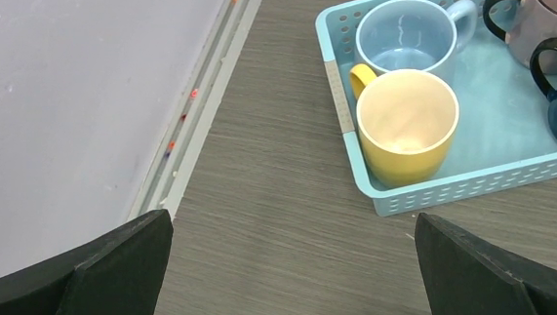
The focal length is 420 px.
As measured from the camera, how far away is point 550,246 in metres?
0.360

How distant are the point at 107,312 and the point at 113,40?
0.411 meters

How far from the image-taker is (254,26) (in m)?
0.551

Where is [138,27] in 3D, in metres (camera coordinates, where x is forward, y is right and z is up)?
(0.488, -0.158, 0.147)

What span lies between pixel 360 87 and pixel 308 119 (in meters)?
0.096

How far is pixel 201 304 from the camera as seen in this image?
41.2cm

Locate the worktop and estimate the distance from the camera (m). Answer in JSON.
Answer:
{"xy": [276, 178], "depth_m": 0.451}

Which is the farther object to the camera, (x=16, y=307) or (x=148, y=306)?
(x=148, y=306)

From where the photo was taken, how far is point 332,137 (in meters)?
0.456

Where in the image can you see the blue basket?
(510,178)

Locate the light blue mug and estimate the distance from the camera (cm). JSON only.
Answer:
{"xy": [406, 37], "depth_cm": 42.7}

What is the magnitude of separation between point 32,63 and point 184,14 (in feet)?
0.774

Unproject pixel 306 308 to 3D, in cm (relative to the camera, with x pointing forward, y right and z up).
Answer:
(38.7, 2.7, -14.1)

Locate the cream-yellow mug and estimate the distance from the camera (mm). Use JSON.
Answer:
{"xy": [406, 125], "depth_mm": 346}

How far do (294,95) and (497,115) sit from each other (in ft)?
0.718

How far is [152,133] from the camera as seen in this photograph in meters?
0.547

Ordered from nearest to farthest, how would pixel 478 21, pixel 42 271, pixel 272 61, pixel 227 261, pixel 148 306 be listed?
1. pixel 42 271
2. pixel 148 306
3. pixel 227 261
4. pixel 478 21
5. pixel 272 61

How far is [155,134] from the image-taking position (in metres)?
0.552

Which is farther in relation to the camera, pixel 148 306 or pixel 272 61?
pixel 272 61

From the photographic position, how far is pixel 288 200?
1.435ft

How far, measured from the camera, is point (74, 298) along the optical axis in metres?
0.088
